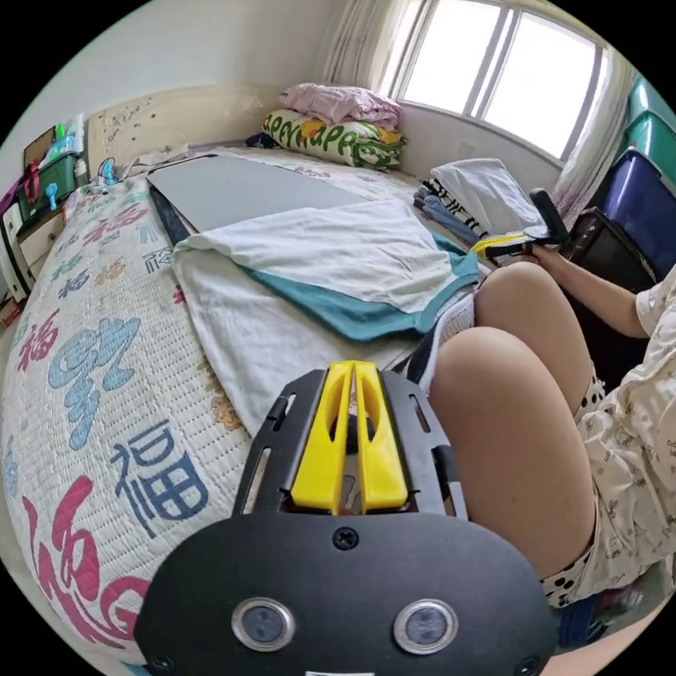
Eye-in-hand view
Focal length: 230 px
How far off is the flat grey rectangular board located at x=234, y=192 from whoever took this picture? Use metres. Maybe 0.668 m.
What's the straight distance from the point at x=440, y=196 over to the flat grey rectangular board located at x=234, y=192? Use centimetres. Around 81.2 cm.
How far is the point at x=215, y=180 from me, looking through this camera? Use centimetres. About 78.3 cm from the camera.
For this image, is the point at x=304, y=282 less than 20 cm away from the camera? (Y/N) N.
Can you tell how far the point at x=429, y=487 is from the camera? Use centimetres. Its depth is about 5.7 cm.
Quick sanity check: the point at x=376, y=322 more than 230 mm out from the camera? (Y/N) Y.
